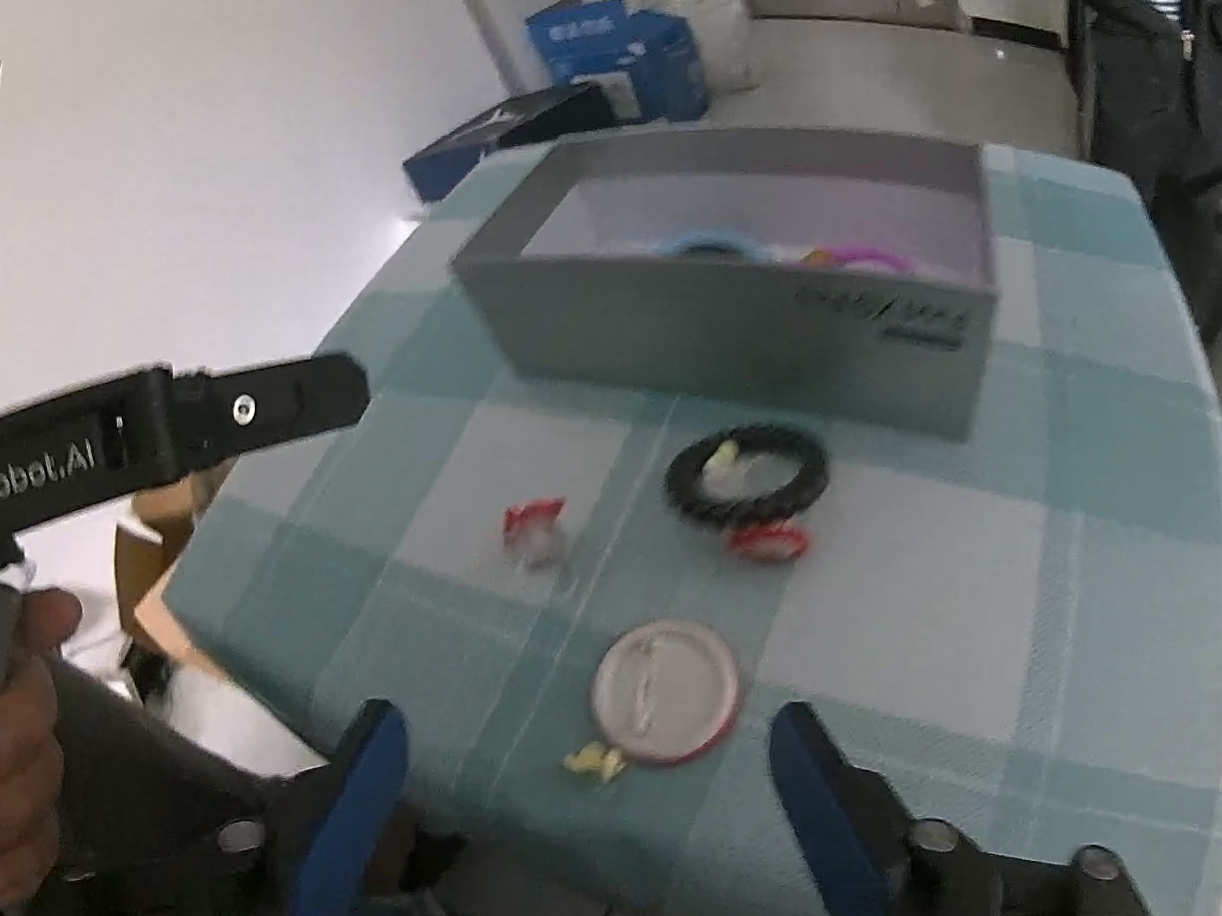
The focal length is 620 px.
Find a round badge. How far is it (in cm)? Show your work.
Location: (665, 689)
Endpoints: (592, 692), (738, 692)
Span in the image = 738 - 592 = 146 px
Actual span ≈ 4.2 cm
Depth = focal length * actual span / span in the image = 620 * 4.2 / 146 = 17.8 cm
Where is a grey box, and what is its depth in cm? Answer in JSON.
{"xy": [566, 275], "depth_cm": 18.8}
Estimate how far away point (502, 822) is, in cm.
16.5
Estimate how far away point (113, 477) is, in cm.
7.7
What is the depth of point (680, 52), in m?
1.092
